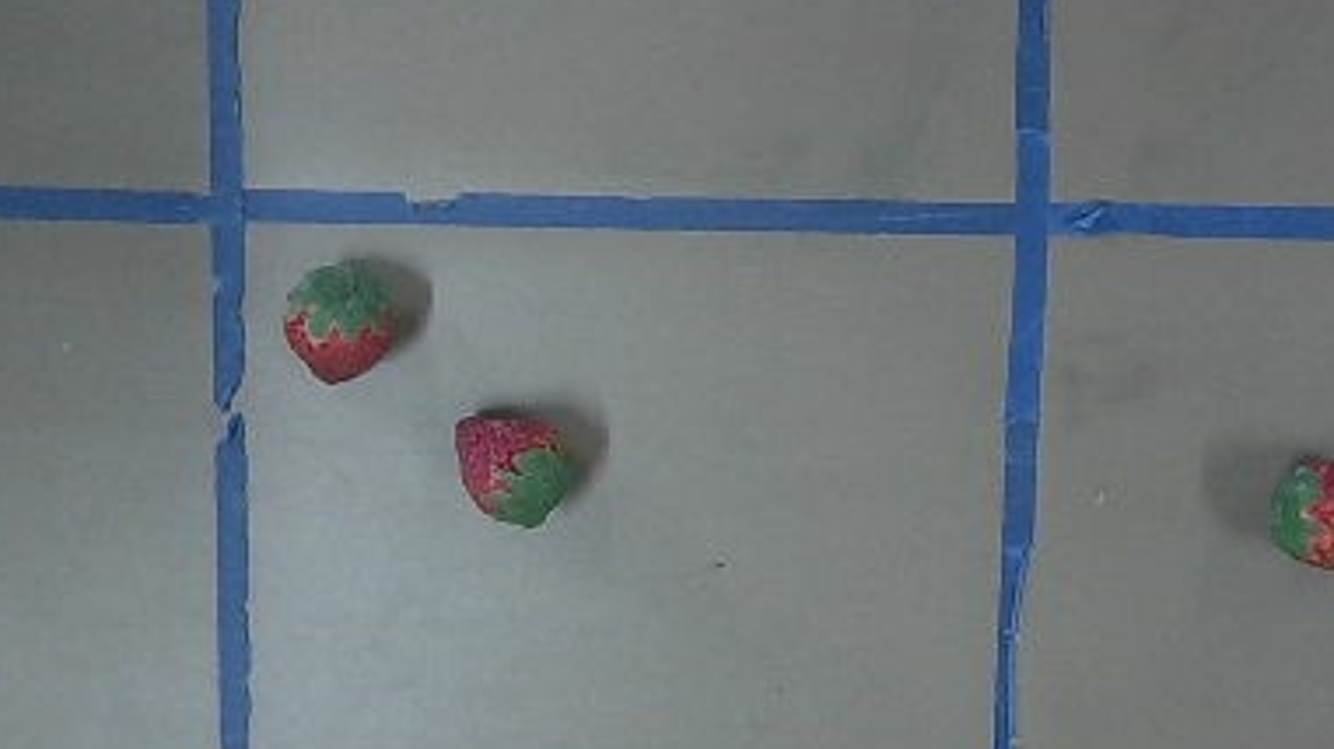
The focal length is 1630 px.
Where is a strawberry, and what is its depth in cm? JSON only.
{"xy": [337, 306], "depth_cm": 46.7}
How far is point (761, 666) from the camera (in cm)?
50.4
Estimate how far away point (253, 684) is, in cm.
50.6
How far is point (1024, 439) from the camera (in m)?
0.496
